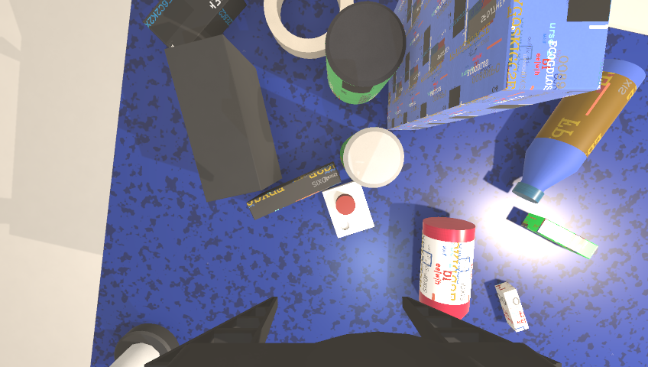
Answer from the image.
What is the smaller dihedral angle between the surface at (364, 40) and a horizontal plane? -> Approximately 0 degrees
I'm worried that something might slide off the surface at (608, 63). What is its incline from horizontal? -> Approximately 52 degrees
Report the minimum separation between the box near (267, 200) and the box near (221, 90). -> Approximately 0.7 cm
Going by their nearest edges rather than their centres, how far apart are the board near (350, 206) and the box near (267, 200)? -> Approximately 0.9 cm
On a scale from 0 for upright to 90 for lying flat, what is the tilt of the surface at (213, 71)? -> Approximately 90 degrees
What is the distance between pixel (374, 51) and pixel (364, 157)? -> Approximately 9.8 cm
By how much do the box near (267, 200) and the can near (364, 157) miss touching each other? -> Approximately 0.9 cm
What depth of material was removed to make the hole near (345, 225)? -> Approximately 0.4 cm
